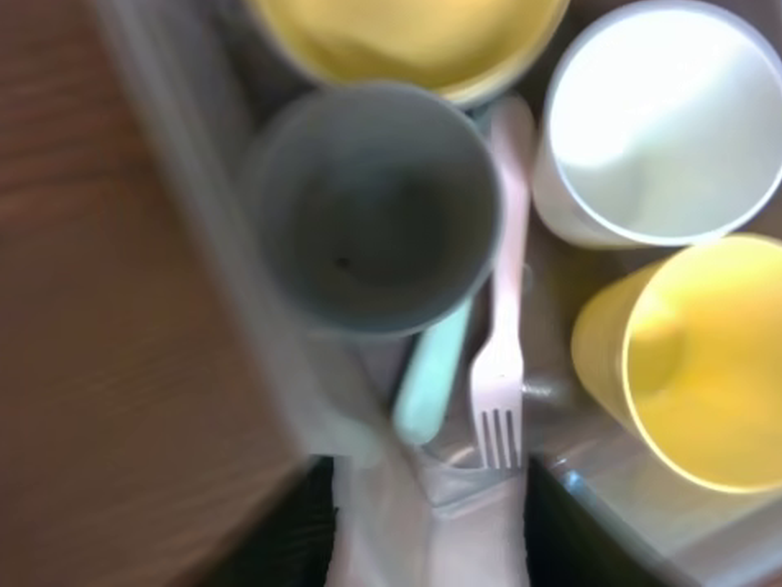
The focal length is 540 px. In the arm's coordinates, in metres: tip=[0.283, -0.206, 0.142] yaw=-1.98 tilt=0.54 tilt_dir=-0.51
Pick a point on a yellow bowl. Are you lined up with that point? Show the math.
Yellow bowl: at (450, 43)
Where the gripper would land: (395, 393)
Offset right in the image ≈ 0.020 m
Offset up in the image ≈ 0.138 m
Image right, in the arm's axes = (cos(yaw), sin(yaw)) = (cos(-1.98), sin(-1.98)) = (-0.398, -0.917)
Image up, in the arm's axes = (-sin(yaw), cos(yaw)) = (0.917, -0.398)
Move = offset right × image right + offset up × image up = 0.020 × (-0.398, -0.917) + 0.138 × (0.917, -0.398) = (0.119, -0.073) m
Target = tip + move = (0.283, -0.206) + (0.119, -0.073) = (0.402, -0.279) m
Length of the move = √(0.119² + (-0.073)²) = 0.140 m
Lined up (within 0.02 m)? 0.140 ≥ 0.02, so no
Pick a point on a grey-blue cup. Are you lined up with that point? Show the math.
Grey-blue cup: at (373, 173)
Where the gripper would land: (395, 393)
Offset right in the image ≈ -0.009 m
Offset up in the image ≈ 0.083 m
Image right, in the arm's axes = (cos(yaw), sin(yaw)) = (cos(-1.98), sin(-1.98)) = (-0.398, -0.917)
Image up, in the arm's axes = (-sin(yaw), cos(yaw)) = (0.917, -0.398)
Move = offset right × image right + offset up × image up = -0.009 × (-0.398, -0.917) + 0.083 × (0.917, -0.398) = (0.080, -0.025) m
Target = tip + move = (0.283, -0.206) + (0.080, -0.025) = (0.363, -0.231) m
Length of the move = √(0.080² + (-0.025)²) = 0.084 m
Lined up (within 0.02 m)? 0.084 ≥ 0.02, so no
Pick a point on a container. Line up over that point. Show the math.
Container: at (209, 79)
Where the gripper would land: (395, 393)
Offset right in the image ≈ -0.088 m
Offset up in the image ≈ 0.145 m
Image right, in the arm's axes = (cos(yaw), sin(yaw)) = (cos(-1.98), sin(-1.98)) = (-0.398, -0.917)
Image up, in the arm's axes = (-sin(yaw), cos(yaw)) = (0.917, -0.398)
Move = offset right × image right + offset up × image up = -0.088 × (-0.398, -0.917) + 0.145 × (0.917, -0.398) = (0.168, 0.023) m
Target = tip + move = (0.283, -0.206) + (0.168, 0.023) = (0.451, -0.183) m
Length of the move = √(0.168² + 0.023²) = 0.170 m
Already lined up (within 0.02 m)? 0.170 ≥ 0.02, so no
